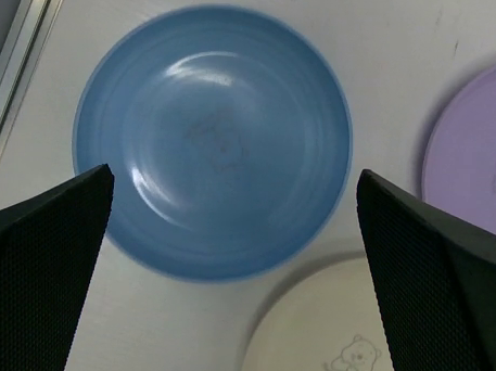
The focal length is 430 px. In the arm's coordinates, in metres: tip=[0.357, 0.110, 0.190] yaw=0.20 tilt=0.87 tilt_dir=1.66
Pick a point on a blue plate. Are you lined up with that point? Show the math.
Blue plate: at (213, 138)
Spot straight below the gripper: (213, 143)
Error right in the picture ~ 0.000 m
Error up in the picture ~ 0.003 m
Picture right, in the arm's axes = (cos(yaw), sin(yaw)) = (cos(0.20), sin(0.20)) = (0.980, 0.199)
Picture up, in the arm's axes = (-sin(yaw), cos(yaw)) = (-0.199, 0.980)
Move = error right * picture right + error up * picture up = 0.000 * (0.980, 0.199) + 0.003 * (-0.199, 0.980) = (-0.001, 0.003) m
Goal = tip + move = (0.357, 0.110) + (-0.001, 0.003) = (0.356, 0.113) m
Length of the move = sqrt((-0.001)**2 + 0.003**2) = 0.003 m
Lined up (within 0.02 m)? 0.003 < 0.02, so yes
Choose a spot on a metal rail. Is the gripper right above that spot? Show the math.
Metal rail: at (35, 36)
Spot straight below the gripper: (213, 143)
Error right in the picture ~ -0.135 m
Error up in the picture ~ 0.079 m
Picture right, in the arm's axes = (cos(yaw), sin(yaw)) = (cos(0.20), sin(0.20)) = (0.980, 0.199)
Picture up, in the arm's axes = (-sin(yaw), cos(yaw)) = (-0.199, 0.980)
Move = error right * picture right + error up * picture up = -0.135 * (0.980, 0.199) + 0.079 * (-0.199, 0.980) = (-0.148, 0.051) m
Goal = tip + move = (0.357, 0.110) + (-0.148, 0.051) = (0.209, 0.161) m
Length of the move = sqrt((-0.148)**2 + 0.051**2) = 0.157 m
Lined up (within 0.02 m)? 0.157 >= 0.02, so no
